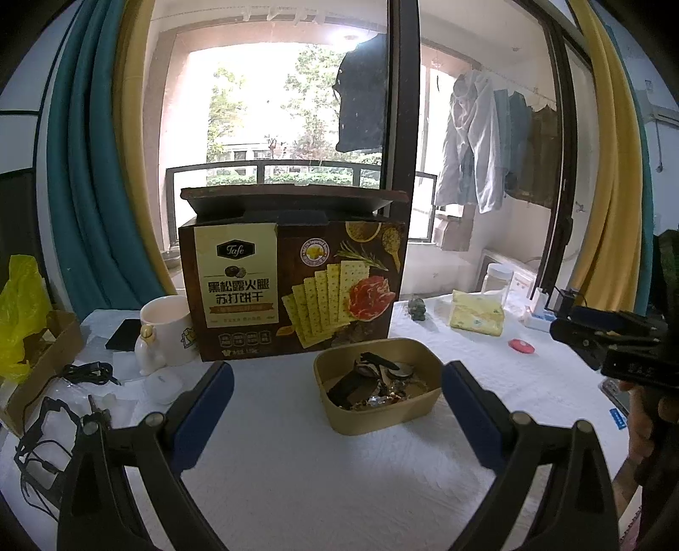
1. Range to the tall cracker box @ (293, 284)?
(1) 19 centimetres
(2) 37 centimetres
(2) 37 centimetres
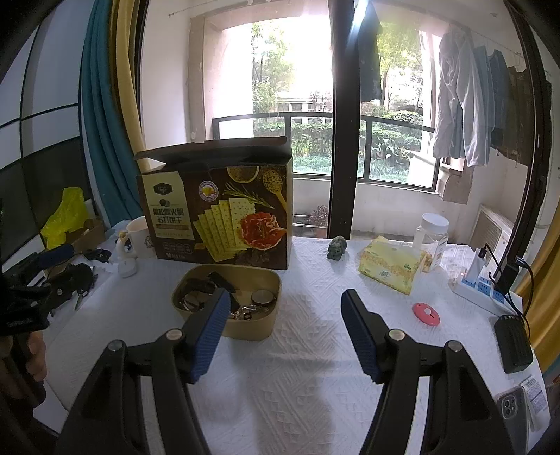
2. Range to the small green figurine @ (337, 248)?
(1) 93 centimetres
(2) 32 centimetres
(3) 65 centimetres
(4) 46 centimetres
(4) 46 centimetres
